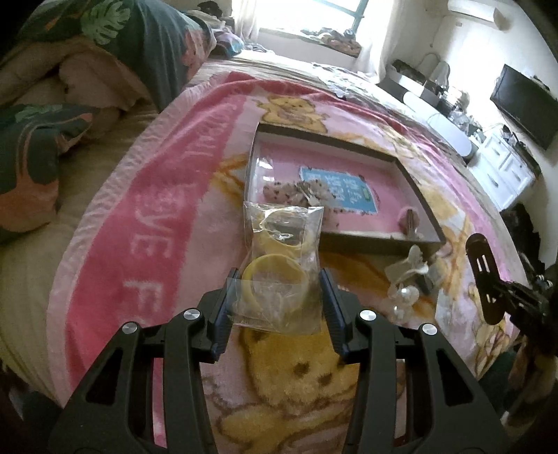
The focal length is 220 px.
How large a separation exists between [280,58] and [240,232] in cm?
150.0

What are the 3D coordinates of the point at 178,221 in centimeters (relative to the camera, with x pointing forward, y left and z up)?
(22.6, 11.4, 0.2)

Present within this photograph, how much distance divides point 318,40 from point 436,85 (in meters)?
1.527

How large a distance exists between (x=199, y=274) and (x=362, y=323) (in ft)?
0.532

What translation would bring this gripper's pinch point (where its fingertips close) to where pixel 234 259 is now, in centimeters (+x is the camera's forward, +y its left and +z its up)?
(8.2, 4.4, -0.2)

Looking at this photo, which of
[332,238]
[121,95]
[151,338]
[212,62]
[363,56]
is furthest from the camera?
[363,56]

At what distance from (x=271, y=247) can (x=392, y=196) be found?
0.331 metres

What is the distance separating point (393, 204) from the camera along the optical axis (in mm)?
336

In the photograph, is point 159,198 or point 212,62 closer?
point 159,198

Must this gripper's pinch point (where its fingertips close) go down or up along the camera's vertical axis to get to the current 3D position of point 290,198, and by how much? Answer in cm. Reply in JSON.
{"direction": "up", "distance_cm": 6.2}

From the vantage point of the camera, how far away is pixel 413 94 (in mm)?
1722

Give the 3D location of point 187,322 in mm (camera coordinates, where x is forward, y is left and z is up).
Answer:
(70, 35, -38)

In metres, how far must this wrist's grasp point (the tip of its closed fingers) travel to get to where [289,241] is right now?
0.028

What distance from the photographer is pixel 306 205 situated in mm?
242

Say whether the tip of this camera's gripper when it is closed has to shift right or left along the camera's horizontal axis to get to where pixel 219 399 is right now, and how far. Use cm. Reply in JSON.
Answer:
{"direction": "left", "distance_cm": 4.7}

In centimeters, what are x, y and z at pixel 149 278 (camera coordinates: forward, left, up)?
(17.5, 12.4, -5.4)

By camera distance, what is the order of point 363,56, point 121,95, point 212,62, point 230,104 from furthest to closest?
point 363,56, point 212,62, point 230,104, point 121,95

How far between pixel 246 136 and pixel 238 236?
0.224 m

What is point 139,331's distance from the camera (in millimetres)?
62

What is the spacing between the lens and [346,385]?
0.146 metres

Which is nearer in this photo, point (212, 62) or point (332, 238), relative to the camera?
point (332, 238)

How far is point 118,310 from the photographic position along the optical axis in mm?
146

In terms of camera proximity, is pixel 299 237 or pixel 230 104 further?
pixel 230 104

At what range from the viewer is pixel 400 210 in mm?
333

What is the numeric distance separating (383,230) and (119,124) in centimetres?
56.8

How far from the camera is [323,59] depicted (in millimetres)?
2130

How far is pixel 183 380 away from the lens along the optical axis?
4.5 centimetres
